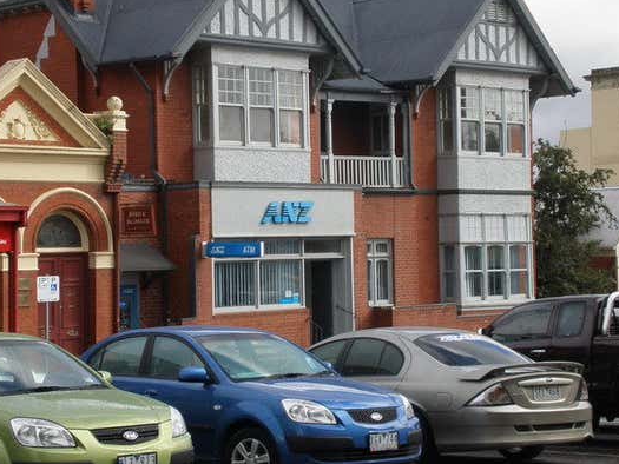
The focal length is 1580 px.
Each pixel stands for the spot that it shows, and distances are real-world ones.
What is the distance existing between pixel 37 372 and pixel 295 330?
742 inches

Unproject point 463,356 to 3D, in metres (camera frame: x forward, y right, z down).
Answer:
(16.61, 1.62, 1.31)

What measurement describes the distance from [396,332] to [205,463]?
3.12 meters

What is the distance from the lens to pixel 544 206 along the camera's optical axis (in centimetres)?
4339

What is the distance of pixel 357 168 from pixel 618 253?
13.5 m

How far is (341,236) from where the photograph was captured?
33003 mm

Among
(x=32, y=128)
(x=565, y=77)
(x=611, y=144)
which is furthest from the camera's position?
(x=611, y=144)

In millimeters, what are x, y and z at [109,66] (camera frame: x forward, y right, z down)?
(31250, -3970, -3281)

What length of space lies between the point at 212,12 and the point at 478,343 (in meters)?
14.6

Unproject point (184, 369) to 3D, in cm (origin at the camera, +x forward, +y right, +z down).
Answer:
(1475, -117, 128)

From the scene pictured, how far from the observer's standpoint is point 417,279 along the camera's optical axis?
3601 centimetres

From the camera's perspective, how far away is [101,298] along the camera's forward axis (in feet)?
93.3

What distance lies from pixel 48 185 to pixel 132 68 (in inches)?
161

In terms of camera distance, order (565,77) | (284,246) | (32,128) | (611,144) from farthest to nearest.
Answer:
(611,144) → (565,77) → (284,246) → (32,128)

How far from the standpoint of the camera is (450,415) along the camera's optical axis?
52.1 ft

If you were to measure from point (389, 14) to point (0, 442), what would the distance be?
26.7 meters

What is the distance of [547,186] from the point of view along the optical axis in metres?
43.1

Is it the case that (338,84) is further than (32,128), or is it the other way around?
(338,84)

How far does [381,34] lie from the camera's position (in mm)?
36912

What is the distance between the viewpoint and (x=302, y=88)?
32.7 meters

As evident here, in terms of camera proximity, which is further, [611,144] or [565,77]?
[611,144]

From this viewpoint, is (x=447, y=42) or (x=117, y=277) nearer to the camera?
(x=117, y=277)

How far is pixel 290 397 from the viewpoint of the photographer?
14.2 m
